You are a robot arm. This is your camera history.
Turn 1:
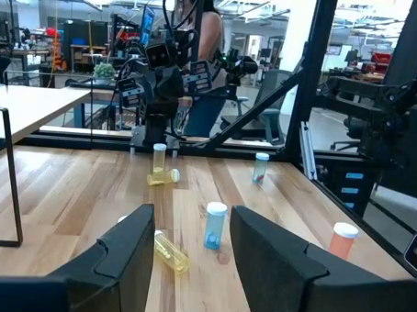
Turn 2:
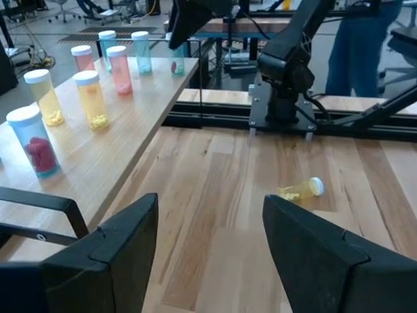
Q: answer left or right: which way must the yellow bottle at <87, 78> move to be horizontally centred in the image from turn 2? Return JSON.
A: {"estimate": "right"}
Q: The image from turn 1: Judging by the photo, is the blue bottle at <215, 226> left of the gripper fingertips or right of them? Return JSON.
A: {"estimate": "right"}
